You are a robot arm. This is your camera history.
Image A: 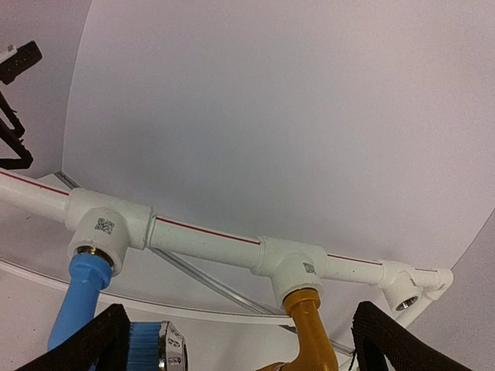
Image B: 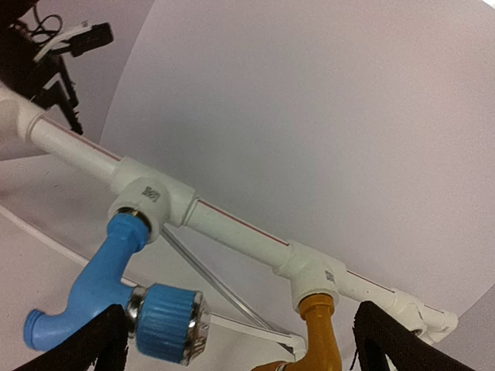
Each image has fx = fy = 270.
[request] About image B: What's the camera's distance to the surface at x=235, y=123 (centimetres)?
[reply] 60 centimetres
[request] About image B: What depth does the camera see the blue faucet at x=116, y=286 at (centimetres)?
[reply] 12 centimetres
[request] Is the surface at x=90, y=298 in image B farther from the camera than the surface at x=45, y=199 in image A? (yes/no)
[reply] no
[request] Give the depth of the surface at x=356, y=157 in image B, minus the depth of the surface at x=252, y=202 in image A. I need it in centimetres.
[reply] -10 centimetres
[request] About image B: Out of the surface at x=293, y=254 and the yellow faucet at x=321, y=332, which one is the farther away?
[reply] the surface at x=293, y=254
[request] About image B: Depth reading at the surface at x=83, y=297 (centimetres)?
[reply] 11 centimetres
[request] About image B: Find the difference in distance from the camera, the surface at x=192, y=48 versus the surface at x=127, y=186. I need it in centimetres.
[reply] 45 centimetres
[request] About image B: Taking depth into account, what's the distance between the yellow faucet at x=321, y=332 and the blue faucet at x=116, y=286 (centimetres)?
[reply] 13 centimetres
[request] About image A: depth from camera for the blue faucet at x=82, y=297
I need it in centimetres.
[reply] 12 centimetres
